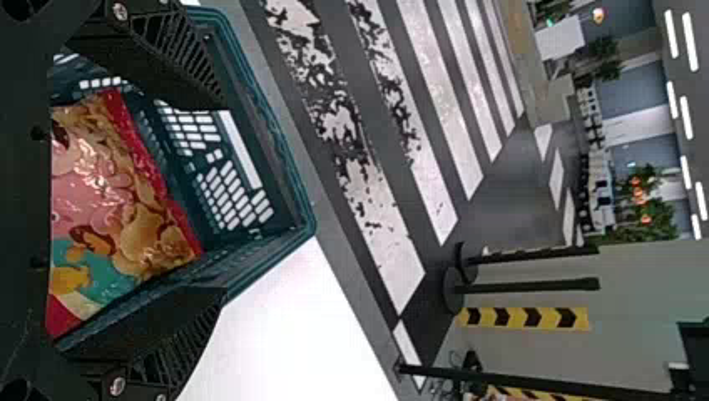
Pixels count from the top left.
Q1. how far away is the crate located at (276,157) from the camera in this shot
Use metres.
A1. 0.31 metres

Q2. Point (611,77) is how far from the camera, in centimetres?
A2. 1130 centimetres

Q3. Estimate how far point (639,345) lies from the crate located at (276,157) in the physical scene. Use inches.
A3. 97 inches

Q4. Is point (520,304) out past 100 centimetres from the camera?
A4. yes

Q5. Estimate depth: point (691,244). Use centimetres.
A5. 225 centimetres

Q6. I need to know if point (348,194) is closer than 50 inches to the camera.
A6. no

